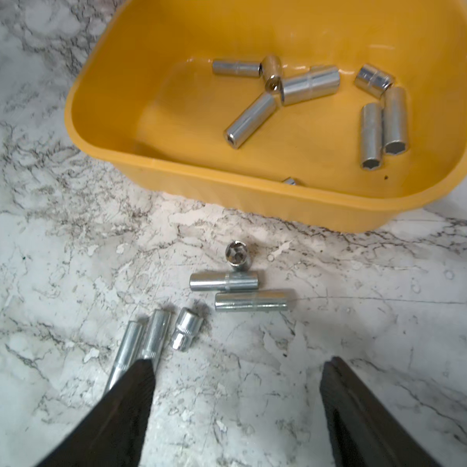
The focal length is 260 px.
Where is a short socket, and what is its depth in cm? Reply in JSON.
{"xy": [373, 80], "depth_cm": 20.9}
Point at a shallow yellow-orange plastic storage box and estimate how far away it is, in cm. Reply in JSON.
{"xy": [152, 111], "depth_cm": 24.6}
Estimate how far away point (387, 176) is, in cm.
19.2
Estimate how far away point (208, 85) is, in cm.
25.0
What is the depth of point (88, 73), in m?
0.18
